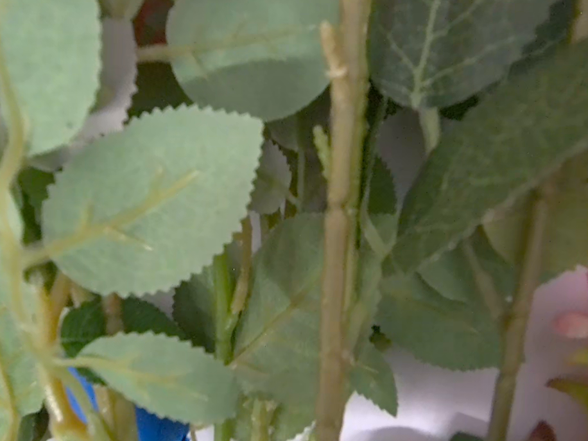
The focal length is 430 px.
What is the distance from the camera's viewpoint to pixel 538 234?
81mm

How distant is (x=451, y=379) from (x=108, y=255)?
9.8cm

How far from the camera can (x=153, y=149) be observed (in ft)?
0.236

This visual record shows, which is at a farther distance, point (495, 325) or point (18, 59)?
point (495, 325)

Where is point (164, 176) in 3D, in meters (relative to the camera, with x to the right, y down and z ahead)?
(-0.021, -0.006, 0.072)

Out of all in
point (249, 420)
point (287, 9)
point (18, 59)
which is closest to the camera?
point (18, 59)

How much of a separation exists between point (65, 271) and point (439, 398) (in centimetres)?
10.2

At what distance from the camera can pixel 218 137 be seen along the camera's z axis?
0.238 ft

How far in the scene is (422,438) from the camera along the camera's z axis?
11.9cm

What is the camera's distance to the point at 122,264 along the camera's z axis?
73 mm

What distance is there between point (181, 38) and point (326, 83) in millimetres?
29

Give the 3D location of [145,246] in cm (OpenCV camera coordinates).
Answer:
(-2.4, 0.4, 7.3)

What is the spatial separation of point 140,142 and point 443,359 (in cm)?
8.3

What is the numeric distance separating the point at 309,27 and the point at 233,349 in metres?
0.073

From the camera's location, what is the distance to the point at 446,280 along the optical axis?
0.095m

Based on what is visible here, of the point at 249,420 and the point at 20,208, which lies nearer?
the point at 20,208

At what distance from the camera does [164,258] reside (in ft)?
0.240

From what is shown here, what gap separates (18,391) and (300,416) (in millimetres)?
75

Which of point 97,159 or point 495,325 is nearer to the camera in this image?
point 97,159

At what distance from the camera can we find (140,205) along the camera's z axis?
7.2cm

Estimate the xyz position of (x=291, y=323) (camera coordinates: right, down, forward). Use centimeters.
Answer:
(-0.1, 2.3, 10.0)

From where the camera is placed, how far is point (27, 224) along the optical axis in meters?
0.076

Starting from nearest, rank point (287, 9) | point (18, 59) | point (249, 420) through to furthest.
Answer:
point (18, 59)
point (287, 9)
point (249, 420)
